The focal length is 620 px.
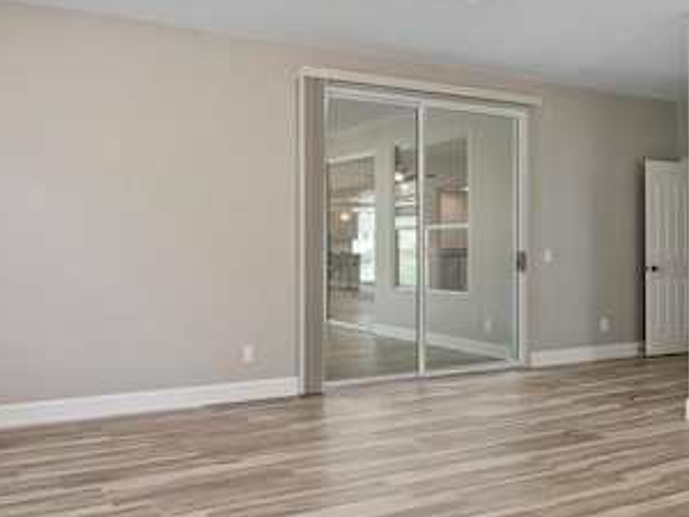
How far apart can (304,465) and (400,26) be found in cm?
307

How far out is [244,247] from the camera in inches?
183

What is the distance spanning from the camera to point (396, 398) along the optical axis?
4993mm

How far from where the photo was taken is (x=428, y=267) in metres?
5.97

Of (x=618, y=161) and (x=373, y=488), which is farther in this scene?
(x=618, y=161)

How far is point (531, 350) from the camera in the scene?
21.2ft

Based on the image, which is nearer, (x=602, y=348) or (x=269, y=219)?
(x=269, y=219)

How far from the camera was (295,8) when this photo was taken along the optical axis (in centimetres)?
407

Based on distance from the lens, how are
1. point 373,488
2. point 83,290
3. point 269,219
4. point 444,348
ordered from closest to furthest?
point 373,488
point 83,290
point 269,219
point 444,348

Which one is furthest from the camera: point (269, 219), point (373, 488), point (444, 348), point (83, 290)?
point (444, 348)

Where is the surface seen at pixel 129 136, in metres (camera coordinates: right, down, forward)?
(-1.50, -0.85, 4.08)

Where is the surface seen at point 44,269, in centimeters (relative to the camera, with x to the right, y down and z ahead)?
(-197, 8, 378)

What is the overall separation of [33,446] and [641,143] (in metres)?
6.69

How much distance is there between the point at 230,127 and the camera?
14.9 ft

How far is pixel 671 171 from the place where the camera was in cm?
741

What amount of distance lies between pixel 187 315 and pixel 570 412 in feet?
9.05

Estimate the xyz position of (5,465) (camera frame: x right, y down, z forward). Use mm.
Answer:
(-1779, 1091, 3034)

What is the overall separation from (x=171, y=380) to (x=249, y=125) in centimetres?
198

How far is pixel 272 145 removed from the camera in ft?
15.6

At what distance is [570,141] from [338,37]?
2990mm

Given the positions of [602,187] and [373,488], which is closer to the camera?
[373,488]

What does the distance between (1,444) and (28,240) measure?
4.12 ft

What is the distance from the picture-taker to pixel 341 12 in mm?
4215
